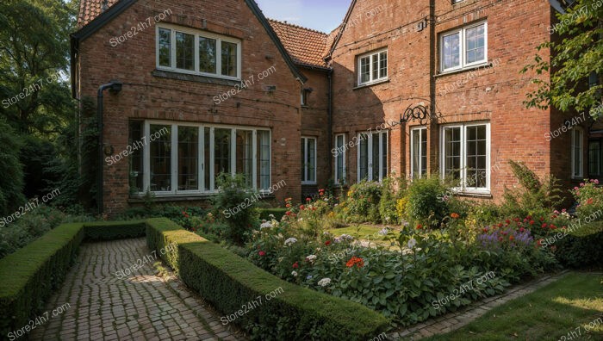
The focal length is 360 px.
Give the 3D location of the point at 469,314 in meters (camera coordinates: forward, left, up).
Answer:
(4.53, -2.13, -1.83)

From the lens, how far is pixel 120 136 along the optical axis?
10.8 metres

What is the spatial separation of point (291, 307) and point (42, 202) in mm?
11016

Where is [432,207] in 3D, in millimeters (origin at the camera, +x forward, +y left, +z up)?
(10352, -3808, -1061)

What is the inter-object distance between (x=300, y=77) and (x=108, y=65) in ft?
22.9

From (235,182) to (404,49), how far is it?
8.94 meters

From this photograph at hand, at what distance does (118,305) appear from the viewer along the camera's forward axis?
5.25 meters

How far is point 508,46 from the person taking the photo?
1073 centimetres

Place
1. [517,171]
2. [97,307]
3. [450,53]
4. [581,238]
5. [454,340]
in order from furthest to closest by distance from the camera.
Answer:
[450,53] → [517,171] → [581,238] → [97,307] → [454,340]

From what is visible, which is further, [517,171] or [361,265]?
[517,171]

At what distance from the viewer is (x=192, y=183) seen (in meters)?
12.2

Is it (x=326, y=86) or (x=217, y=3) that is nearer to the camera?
(x=217, y=3)

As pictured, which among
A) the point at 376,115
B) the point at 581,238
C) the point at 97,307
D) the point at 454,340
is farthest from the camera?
the point at 376,115

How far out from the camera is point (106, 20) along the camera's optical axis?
35.0 ft

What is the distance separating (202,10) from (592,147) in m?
14.9

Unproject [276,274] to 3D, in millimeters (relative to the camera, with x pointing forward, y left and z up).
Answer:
(5637, 401, -1639)

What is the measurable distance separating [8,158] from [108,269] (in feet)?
13.5

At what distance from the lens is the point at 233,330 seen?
4.39 m

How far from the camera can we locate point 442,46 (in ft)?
41.7

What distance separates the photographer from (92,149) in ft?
34.4

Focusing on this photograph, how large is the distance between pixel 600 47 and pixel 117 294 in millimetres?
8789

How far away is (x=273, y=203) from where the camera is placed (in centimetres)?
1387

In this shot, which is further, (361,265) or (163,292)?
(163,292)
